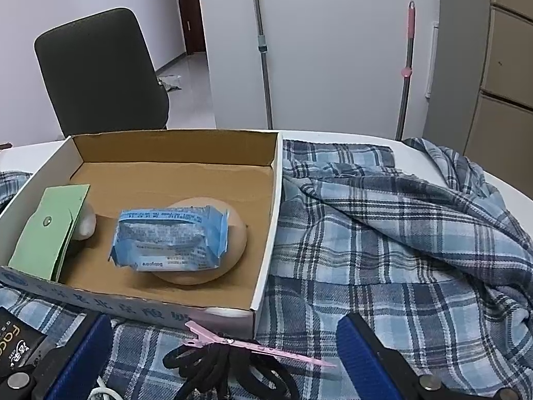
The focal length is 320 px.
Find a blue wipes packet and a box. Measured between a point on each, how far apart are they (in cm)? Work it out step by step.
Blue wipes packet: at (152, 239), depth ~ 20.0 cm
Box: at (132, 169), depth ~ 33.3 cm
Difference in the image plane ~ 8.9 cm
Depth difference = 33.3 - 20.0 = 13.3 cm
Distance = sqrt(difference in the image plane**2 + depth difference**2) = sqrt(8.9**2 + 13.3**2) = 16.0 cm
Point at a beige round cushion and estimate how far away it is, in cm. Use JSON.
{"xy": [238, 249], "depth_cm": 22.6}
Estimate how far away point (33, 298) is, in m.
0.229
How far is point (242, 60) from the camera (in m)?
1.192
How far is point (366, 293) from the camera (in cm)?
20.5
